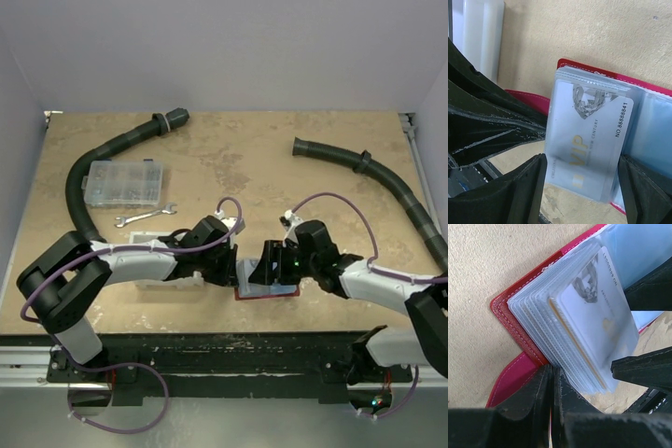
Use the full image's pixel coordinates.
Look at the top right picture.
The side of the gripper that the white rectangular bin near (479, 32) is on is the left.
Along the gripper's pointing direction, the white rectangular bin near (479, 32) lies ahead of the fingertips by 109 mm.
